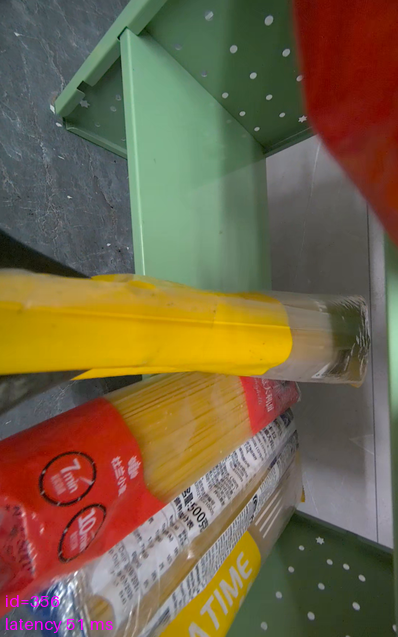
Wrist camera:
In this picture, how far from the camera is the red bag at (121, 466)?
Approx. 0.123 m.

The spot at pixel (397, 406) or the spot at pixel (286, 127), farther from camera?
The spot at pixel (286, 127).

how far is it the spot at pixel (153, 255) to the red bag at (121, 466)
Approx. 0.139 m.

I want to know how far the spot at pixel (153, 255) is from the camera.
Approx. 0.191 m.

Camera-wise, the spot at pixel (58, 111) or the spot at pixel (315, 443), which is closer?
The spot at pixel (58, 111).

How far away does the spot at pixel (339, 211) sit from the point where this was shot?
Approx. 0.370 m.

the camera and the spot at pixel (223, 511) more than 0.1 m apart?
Yes.

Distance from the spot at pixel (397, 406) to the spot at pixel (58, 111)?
Approx. 0.351 m.

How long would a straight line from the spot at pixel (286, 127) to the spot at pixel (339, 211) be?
Approx. 0.149 m.

